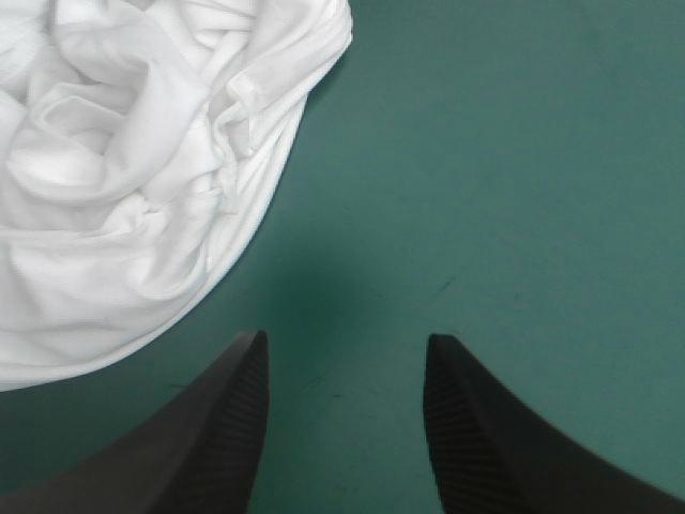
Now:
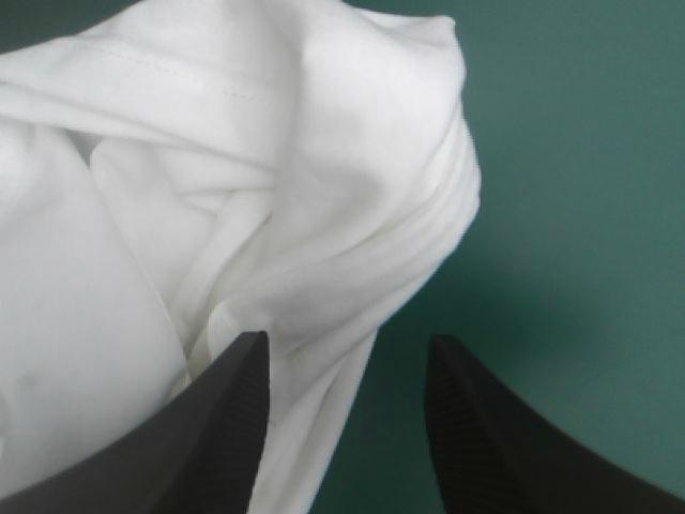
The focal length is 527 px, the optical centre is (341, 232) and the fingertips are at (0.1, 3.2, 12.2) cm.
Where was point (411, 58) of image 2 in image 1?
out of view
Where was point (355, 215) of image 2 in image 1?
[296, 26]
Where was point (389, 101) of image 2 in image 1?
out of view
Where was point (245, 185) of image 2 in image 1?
[233, 27]
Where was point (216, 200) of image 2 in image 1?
[215, 38]
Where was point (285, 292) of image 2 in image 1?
[261, 70]
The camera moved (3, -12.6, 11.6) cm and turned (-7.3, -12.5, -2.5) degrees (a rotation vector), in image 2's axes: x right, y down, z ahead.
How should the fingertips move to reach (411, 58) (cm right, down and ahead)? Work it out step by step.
Match in image 1: out of view, so can't triangulate
Estimated depth ≈ 11.8 cm
Right of the camera = (x − centre x) × depth ÷ focal length = (411 − 341) × 11.8 ÷ 527 = 1.6 cm
Down from the camera = (y − centre y) × depth ÷ focal length = (58 − 232) × 11.8 ÷ 527 = -3.9 cm
From the fingertips = (right, down, depth) − fingertips = (1.6, -3.9, 11.8) − (0.1, 3.2, 12.2) = (1.5, -7.1, -0.4) cm
Would the fingertips close on that exact spot? no
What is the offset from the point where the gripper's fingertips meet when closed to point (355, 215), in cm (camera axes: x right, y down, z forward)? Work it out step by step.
Match in image 1: (296, 26)
Lens distortion: small
With the camera's turn undone = (296, 26) rotated by (7.3, 12.5, 2.5) degrees = (424, -57)
Parallax in y = -57 − 215 = -272 px
Pixels from centre = -57 − 232 = -289 px
Depth = (focal length × move down − pixels from centre × move ahead) ÷ parallax = (527 × (-12.6) − (-289) × 11.6) ÷ (-272) = (-6640.2 − (-3352.4)) ÷ (-272) = -3287.8 ÷ (-272) = 12.1 cm
Right of the camera = (x − centre x) × depth ÷ focal length = (355 − 341) × 12.1 ÷ 527 = 0.3 cm
Down from the camera = (y − centre y) × depth ÷ focal length = (215 − 232) × 12.1 ÷ 527 = -0.4 cm
From the fingertips = (right, down, depth) − fingertips = (0.3, -0.4, 12.1) − (0.1, 3.2, 12.2) = (0.2, -3.6, -0.1) cm
Would the fingertips close on that exact spot? no
